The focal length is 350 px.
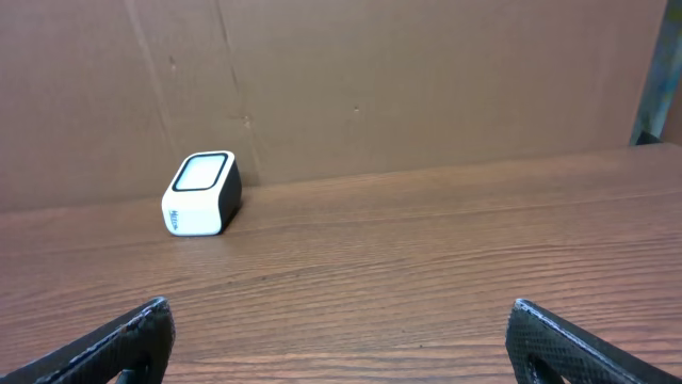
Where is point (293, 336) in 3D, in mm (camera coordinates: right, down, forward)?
(-41, 134, 318)

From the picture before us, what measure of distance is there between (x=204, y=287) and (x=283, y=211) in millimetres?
175

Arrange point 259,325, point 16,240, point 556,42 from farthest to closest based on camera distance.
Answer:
point 16,240
point 556,42
point 259,325

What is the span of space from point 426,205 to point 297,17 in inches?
13.60

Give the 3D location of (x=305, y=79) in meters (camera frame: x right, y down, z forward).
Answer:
(-0.054, -0.183, 0.570)

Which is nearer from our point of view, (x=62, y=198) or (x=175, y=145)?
(x=175, y=145)

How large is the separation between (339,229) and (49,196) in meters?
0.617

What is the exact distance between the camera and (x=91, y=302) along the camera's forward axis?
400mm

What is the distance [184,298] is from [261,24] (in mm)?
412

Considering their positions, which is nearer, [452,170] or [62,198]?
[452,170]

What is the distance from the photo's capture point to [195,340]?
32.8 cm

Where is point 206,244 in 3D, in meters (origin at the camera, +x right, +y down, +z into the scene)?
(-0.183, 0.076, 0.480)

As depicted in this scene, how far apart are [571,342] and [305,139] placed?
0.567 m

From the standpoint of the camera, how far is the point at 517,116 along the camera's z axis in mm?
582

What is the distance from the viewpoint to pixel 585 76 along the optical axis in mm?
550

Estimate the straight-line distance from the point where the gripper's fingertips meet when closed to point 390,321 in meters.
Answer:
0.244

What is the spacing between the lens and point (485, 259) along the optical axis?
14.83 inches

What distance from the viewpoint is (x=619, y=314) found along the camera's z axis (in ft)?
0.961

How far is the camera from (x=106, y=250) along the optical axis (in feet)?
1.656

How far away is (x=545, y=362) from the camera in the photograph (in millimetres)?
78

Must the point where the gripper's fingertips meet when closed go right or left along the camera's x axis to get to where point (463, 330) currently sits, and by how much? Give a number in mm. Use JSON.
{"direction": "right", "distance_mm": 109}

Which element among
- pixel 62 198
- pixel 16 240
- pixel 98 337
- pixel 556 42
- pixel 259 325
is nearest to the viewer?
pixel 98 337

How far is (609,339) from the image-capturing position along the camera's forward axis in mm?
273

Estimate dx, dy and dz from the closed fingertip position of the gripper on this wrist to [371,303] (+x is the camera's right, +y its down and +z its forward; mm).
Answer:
(33, 77, 247)

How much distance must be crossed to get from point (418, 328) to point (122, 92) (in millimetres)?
601

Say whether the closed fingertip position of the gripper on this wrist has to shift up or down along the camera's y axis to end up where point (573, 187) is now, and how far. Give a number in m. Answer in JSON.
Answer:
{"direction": "up", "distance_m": 0.039}

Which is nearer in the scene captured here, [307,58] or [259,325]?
[259,325]
